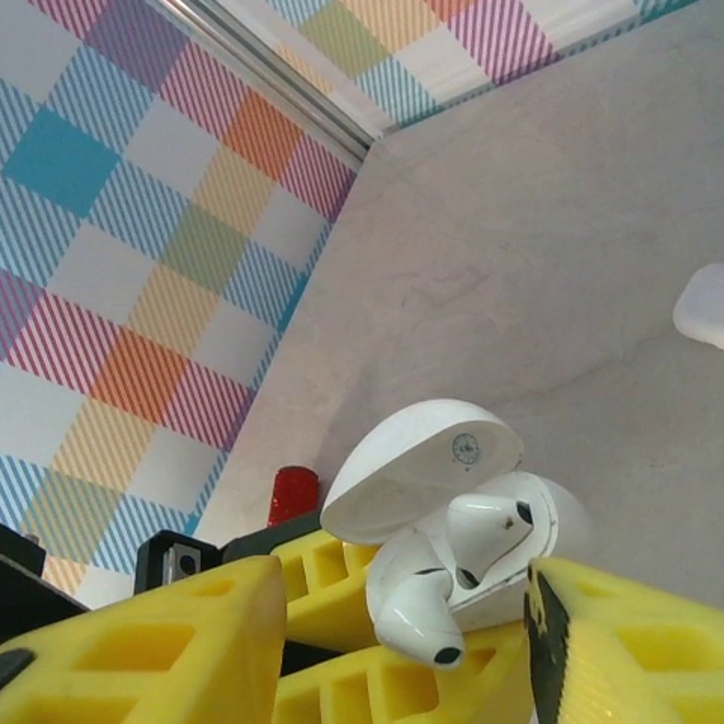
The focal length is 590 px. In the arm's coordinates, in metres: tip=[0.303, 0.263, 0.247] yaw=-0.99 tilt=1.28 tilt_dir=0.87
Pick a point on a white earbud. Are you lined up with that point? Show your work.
White earbud: at (487, 527)
Spot straight below the gripper: (490, 618)
Offset right in the image ≈ 0.006 m
Offset up in the image ≈ 0.013 m
Image right, in the arm's axes = (cos(yaw), sin(yaw)) = (cos(-0.99), sin(-0.99)) = (0.549, -0.836)
Image up, in the arm's axes = (-sin(yaw), cos(yaw)) = (0.836, 0.549)
Move = offset right * image right + offset up * image up = 0.006 * (0.549, -0.836) + 0.013 * (0.836, 0.549) = (0.014, 0.002) m
New position = tip + move = (0.303, 0.263) + (0.014, 0.002) = (0.317, 0.265) m
Distance to move = sqrt(0.014^2 + 0.002^2) = 0.014 m
Lined up (within 0.02 m)? 0.014 < 0.02, so yes
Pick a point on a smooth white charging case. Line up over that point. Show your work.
Smooth white charging case: at (438, 451)
Spot straight below the gripper: (490, 618)
Offset right in the image ≈ 0.001 m
Offset up in the image ≈ 0.028 m
Image right, in the arm's axes = (cos(yaw), sin(yaw)) = (cos(-0.99), sin(-0.99)) = (0.549, -0.836)
Image up, in the arm's axes = (-sin(yaw), cos(yaw)) = (0.836, 0.549)
Move = offset right * image right + offset up * image up = 0.001 * (0.549, -0.836) + 0.028 * (0.836, 0.549) = (0.024, 0.015) m
New position = tip + move = (0.303, 0.263) + (0.024, 0.015) = (0.327, 0.278) m
Distance to move = sqrt(0.024^2 + 0.015^2) = 0.028 m
Already lined up (within 0.02 m)? 0.028 >= 0.02, so no
